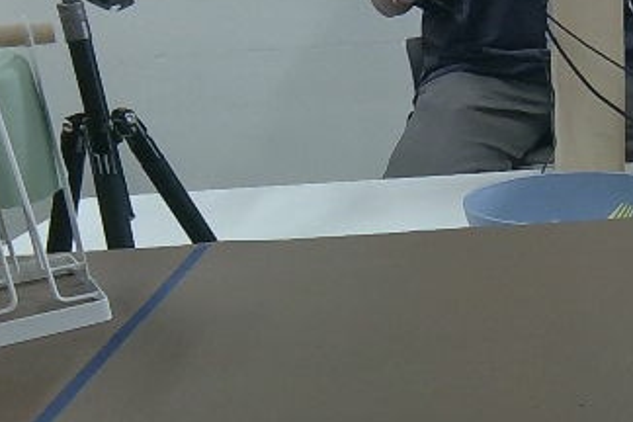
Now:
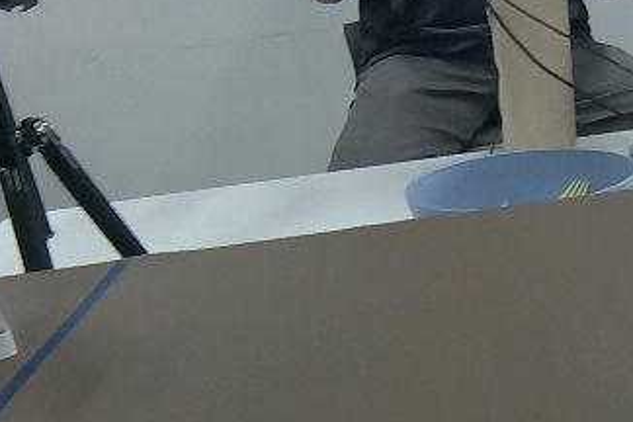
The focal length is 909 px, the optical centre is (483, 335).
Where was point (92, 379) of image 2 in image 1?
[181, 346]
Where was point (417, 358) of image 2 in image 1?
[474, 349]
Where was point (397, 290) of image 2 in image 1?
[456, 289]
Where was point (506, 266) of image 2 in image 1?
[558, 276]
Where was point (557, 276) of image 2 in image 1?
[605, 288]
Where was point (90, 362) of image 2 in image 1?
[178, 331]
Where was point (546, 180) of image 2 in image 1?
[596, 201]
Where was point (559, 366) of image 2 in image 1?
[604, 366]
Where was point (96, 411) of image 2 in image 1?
[186, 373]
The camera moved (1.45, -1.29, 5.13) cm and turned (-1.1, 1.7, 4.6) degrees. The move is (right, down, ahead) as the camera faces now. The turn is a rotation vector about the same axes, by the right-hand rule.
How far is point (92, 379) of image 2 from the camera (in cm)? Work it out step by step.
Same point in image 1: (181, 346)
Lens distortion: small
Without the rotation = (181, 346) rotated by (1.1, -1.7, -4.6) degrees = (152, 354)
Shift in x = 152 - 92 = 60 px
Pixels from centre = 152 - 483 = -331 px
Depth = (focal length * move right - pixels from centre * move ahead) / shift = (909 * 1.45 - (-331) * 5.13) / 60 = (1318.05 - (-1698.03)) / 60 = 3016.08 / 60 = 50.3 cm
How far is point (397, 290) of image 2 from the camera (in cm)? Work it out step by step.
Same point in image 1: (456, 289)
Lens distortion: small
Without the rotation = (456, 289) rotated by (1.1, -1.7, -4.6) degrees = (425, 275)
Shift in x = 425 - 397 = 28 px
Pixels from centre = 425 - 483 = -58 px
Depth = (focal length * move right - pixels from centre * move ahead) / shift = (909 * 1.45 - (-58) * 5.13) / 28 = (1318.05 - (-297.54)) / 28 = 1615.59 / 28 = 57.7 cm
